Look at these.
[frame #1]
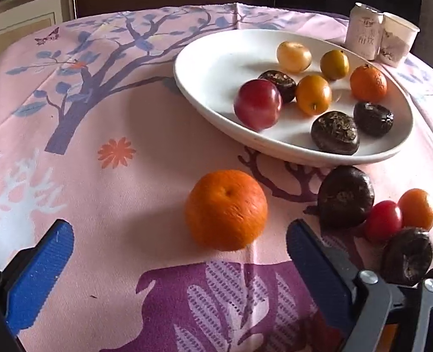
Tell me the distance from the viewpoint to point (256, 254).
About 15.4 centimeters.

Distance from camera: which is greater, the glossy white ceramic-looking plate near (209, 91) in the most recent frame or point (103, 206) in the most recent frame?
The glossy white ceramic-looking plate near (209, 91) in the most recent frame.

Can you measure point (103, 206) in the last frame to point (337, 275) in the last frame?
About 15.1 centimeters.

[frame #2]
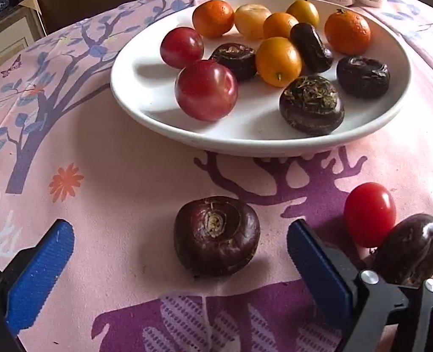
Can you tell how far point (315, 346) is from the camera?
About 9.6 centimeters.

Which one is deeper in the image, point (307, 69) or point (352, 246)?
Point (307, 69).

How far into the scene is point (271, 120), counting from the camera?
About 16.9 centimeters.

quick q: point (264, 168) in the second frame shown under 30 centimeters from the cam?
Yep.

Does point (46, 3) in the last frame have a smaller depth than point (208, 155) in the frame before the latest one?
Nope.

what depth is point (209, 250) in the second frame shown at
About 11.4 centimeters.

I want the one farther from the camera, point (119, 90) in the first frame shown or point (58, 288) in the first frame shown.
Point (119, 90) in the first frame shown.

